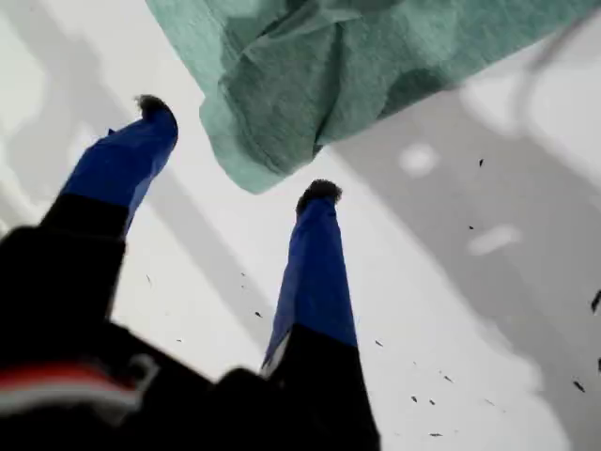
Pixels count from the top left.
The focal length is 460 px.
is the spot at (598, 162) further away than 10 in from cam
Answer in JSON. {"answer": false}
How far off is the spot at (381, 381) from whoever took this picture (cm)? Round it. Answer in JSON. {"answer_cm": 24}
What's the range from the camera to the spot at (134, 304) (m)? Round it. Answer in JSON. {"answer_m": 0.31}
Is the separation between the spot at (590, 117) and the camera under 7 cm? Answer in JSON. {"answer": false}
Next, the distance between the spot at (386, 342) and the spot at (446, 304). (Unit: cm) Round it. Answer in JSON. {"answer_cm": 4}
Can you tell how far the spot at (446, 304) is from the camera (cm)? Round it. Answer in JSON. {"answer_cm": 19}
